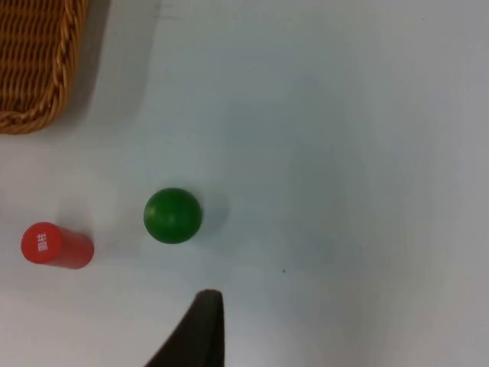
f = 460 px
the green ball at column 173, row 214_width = 4.4 cm
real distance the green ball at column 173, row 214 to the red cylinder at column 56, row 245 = 8.2 cm
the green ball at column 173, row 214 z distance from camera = 34.3 cm
